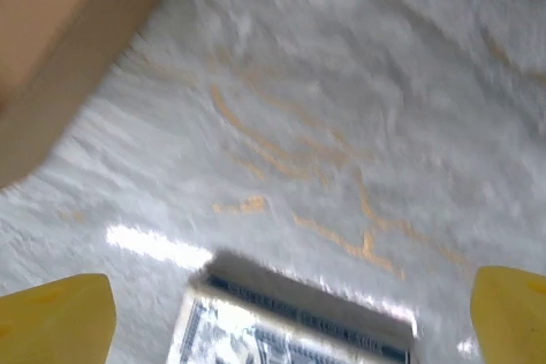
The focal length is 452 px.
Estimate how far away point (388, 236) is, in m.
0.171
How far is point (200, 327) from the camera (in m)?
0.172
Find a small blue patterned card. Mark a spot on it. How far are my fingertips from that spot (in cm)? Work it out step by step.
Where the fingertips would meet: at (292, 291), depth ~ 9.3 cm
Small blue patterned card: at (297, 346), depth ~ 16.5 cm
Forward = object depth - fingertip depth = 16.5 - 9.3 = 7.2 cm
Right of the fingertips ~ 0.3 cm
Down from the fingertips ~ 4.8 cm
Distance = sqrt(forward**2 + right**2 + down**2) = sqrt(7.2**2 + 0.3**2 + 4.8**2) = 8.7 cm
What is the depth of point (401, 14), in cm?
16.4
